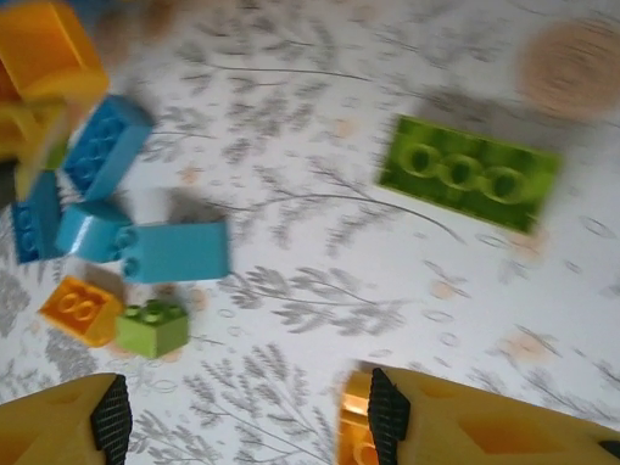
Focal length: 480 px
Prompt: Suppose the image were accidentally flipped left-to-right. On which side of centre would the flat green lego @ <472, 175> then be, left or right?
Response: left

Prompt: If the screen darkens row by row starting at the top, which of the flat green lego @ <472, 175> or the orange lego @ <356, 461> goes dark first?
Response: the flat green lego

Prompt: Suppose the flat green lego @ <472, 175> gets flicked horizontally so it crosses the whole picture before leaving. Does it go left or right?
Response: left

